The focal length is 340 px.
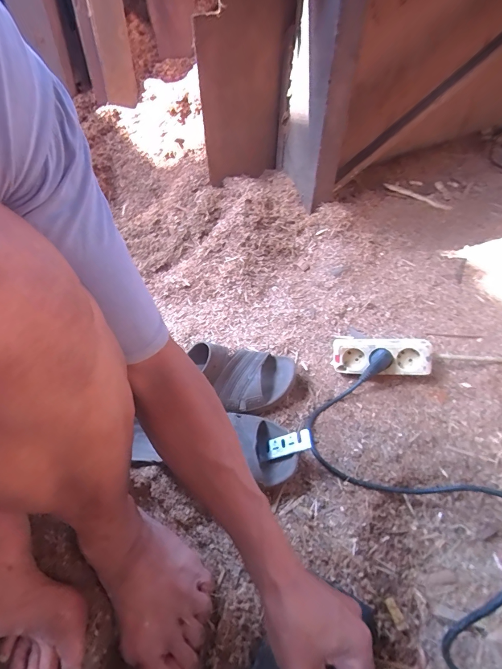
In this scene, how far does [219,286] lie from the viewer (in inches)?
30.38

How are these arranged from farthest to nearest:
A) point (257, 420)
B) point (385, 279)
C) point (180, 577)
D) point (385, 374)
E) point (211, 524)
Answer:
point (385, 279), point (385, 374), point (257, 420), point (211, 524), point (180, 577)

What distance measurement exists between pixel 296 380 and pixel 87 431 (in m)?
0.434

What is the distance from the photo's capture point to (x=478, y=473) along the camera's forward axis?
462mm

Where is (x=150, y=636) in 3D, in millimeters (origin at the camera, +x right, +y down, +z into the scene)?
(-107, 320, 357)

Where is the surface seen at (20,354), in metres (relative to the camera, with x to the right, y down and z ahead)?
(-0.104, 0.009, 0.152)

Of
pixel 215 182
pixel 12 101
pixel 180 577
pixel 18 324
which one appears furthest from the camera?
pixel 215 182

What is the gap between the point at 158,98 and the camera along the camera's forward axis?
3.326 ft

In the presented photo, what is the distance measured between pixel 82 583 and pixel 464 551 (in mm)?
464

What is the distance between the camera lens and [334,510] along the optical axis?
17.74 inches

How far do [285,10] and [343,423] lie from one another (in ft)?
2.823

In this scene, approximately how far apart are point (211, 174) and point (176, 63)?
44.4cm

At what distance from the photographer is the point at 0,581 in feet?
1.117

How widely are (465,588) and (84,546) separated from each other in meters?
0.426

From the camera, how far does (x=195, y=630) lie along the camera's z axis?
1.213 feet

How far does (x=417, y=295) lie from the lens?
703 mm

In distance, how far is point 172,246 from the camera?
883 mm

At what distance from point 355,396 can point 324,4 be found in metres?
0.745

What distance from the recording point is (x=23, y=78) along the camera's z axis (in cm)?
17.6

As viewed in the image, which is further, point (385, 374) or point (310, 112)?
point (310, 112)

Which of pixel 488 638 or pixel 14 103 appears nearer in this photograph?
pixel 14 103

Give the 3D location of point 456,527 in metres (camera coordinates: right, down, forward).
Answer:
(0.261, 0.245, 0.428)

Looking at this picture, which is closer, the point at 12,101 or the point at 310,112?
the point at 12,101
